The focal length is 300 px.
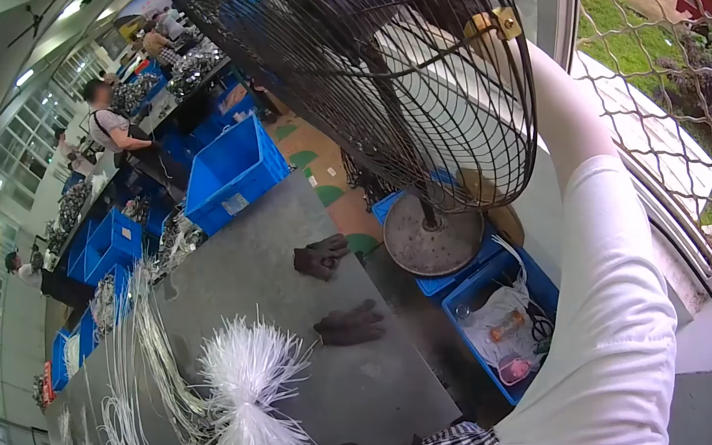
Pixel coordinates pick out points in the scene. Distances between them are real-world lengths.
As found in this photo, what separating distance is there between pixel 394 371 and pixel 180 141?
2.734 metres

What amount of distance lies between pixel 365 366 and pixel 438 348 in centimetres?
71.0

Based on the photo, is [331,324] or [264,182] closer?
[331,324]

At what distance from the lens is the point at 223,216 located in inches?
44.43

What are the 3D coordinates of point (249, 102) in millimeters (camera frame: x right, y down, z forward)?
(-986, -1088, 2476)

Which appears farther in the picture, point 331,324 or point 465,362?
point 465,362

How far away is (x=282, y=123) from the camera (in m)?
2.552

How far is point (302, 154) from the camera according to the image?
2206mm

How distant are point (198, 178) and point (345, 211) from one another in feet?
3.070

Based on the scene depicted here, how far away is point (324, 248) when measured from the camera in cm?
88.0

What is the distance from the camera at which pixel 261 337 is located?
2.596ft

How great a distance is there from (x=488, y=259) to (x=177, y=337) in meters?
1.267

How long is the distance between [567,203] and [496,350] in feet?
3.934

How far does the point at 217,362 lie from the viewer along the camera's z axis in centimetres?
69.2

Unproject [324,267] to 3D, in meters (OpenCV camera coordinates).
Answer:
(-0.090, 0.129, 0.850)

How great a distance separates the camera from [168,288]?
40.95 inches

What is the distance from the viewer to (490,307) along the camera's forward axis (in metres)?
1.235

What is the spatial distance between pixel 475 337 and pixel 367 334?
28.13 inches

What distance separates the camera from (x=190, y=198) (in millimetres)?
1119

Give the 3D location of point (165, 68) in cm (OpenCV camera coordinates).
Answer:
(-234.4, -183.1, 275.0)

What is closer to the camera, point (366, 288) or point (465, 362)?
point (366, 288)
